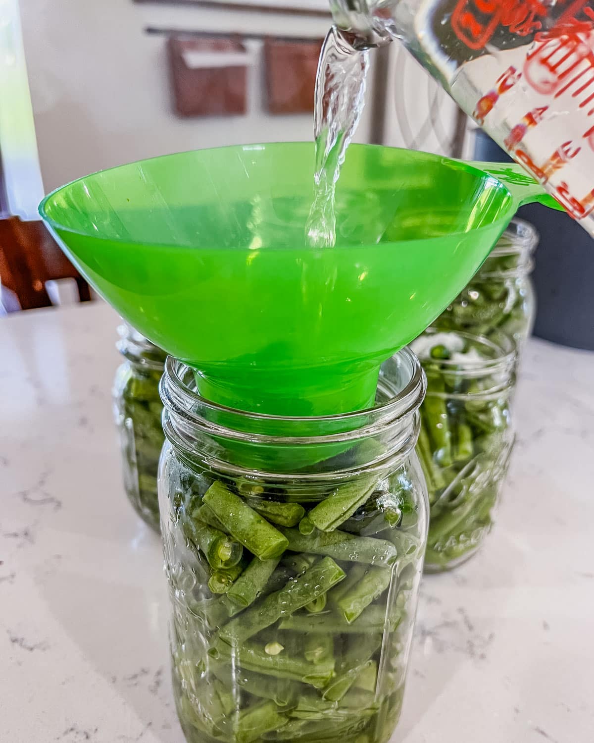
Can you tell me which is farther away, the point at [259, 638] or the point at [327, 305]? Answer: the point at [259, 638]
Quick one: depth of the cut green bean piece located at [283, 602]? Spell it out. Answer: thirteen inches
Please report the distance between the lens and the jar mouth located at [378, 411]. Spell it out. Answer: thirteen inches
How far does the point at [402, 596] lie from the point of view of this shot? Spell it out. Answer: fourteen inches
